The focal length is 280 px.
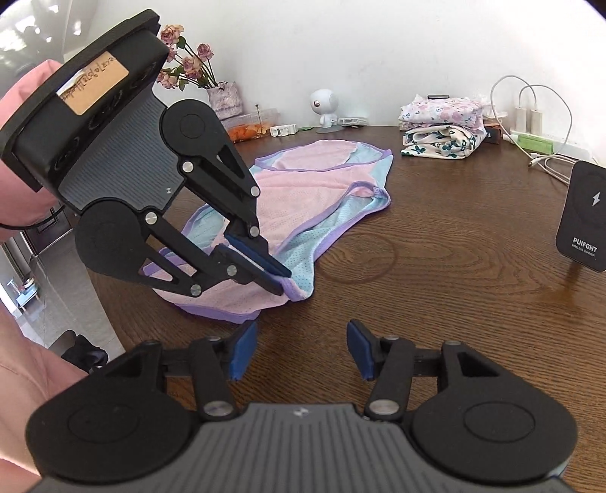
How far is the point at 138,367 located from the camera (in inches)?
2.95

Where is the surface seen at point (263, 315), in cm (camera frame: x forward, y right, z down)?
(22.2, -3.2, 4.7)

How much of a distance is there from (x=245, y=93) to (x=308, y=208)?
3.077 feet

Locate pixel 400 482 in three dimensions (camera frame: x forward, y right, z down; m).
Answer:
(0.034, 0.016, 0.037)

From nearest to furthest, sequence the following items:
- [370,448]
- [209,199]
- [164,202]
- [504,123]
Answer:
[370,448]
[164,202]
[209,199]
[504,123]

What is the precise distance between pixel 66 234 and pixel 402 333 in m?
4.700

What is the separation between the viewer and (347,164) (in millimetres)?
461

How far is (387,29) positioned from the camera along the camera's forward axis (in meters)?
0.549

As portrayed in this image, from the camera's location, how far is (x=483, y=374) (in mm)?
66

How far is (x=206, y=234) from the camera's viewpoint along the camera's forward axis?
14.18 inches

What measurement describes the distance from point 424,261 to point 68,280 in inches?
114.24

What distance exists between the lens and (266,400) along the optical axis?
0.525ft

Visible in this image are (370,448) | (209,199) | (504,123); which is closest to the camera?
(370,448)

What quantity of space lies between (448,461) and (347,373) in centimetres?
13.4

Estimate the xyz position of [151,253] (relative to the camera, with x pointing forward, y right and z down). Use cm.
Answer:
(14.6, -8.7, -0.2)

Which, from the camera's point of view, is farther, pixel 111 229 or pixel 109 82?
pixel 111 229

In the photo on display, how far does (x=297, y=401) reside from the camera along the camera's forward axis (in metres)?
0.157

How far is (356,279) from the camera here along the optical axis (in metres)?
0.235

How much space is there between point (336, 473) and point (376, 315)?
16.8 cm

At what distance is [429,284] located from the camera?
21.0 centimetres

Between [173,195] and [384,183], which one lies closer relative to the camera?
[173,195]

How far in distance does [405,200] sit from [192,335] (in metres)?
0.281
